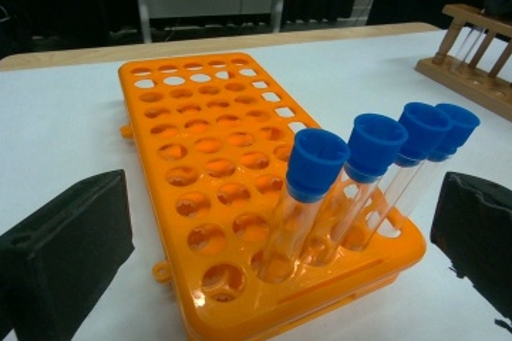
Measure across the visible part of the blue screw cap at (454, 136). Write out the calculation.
Physical size ≈ 1.8 cm
Opposite edges: (452, 153), (458, 107)
Size in the image = √((458 - 452)² + (153 - 107)²) = 46 px
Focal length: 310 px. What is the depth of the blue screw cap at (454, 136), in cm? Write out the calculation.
Depth = focal length · physical size / size in the image = 310 · 1.8 / 46 = 12.1 cm
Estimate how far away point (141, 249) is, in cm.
19.3
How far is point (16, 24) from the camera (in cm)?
144.1
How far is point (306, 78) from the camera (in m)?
0.385
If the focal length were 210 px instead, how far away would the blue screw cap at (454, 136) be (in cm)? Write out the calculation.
Depth = focal length · physical size / size in the image = 210 · 1.8 / 46 = 8.2 cm
